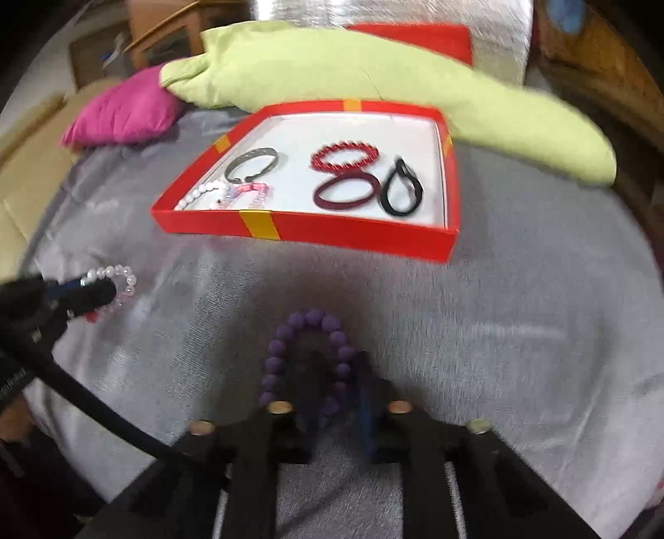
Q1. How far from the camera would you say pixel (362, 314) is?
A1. ~14.2 cm

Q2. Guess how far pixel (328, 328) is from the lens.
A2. ~13.4 cm

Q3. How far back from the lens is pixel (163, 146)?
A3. ~40.7 cm

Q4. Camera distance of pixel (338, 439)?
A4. ~10.6 cm

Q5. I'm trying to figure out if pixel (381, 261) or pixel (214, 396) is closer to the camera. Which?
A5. pixel (214, 396)

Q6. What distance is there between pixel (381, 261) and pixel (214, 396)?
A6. ~13.0 cm

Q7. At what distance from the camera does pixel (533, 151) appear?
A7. ~23.9 cm

